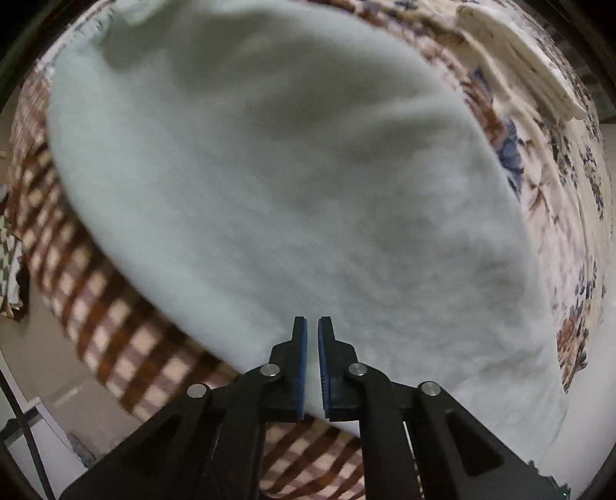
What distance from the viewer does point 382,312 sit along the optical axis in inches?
5.29

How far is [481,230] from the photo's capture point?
0.121 meters

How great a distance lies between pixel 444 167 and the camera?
0.381 ft

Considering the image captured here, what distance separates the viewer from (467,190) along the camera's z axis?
118 millimetres
